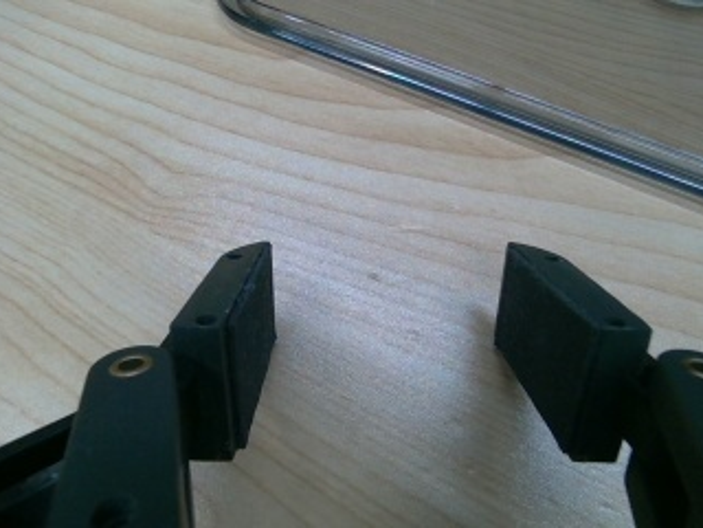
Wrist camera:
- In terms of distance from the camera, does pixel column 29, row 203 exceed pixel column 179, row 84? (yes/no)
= no
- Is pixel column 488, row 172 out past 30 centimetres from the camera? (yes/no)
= no
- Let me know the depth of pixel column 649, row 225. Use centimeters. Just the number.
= 12.2
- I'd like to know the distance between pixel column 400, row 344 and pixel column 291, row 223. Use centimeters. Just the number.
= 4.2
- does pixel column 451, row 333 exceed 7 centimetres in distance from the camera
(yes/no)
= yes
